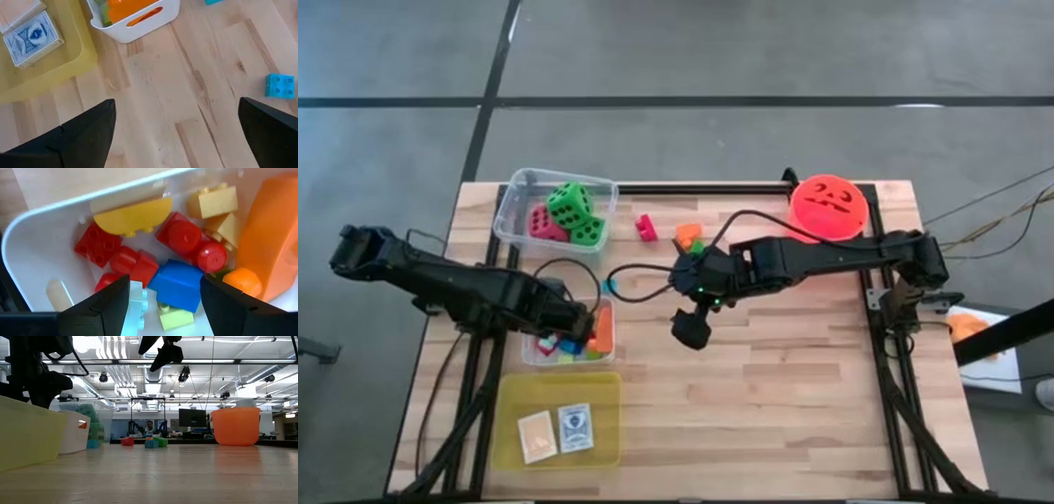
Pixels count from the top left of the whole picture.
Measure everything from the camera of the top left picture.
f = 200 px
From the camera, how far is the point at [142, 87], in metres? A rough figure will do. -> About 0.33 m.
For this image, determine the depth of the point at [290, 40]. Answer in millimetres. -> It's roughly 292 mm from the lens.
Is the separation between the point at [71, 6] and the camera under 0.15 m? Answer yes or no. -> no
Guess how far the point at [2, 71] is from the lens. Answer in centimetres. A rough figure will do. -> Around 38 cm.
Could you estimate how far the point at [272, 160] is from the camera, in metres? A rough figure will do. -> 0.08 m.
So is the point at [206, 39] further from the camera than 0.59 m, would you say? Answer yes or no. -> no
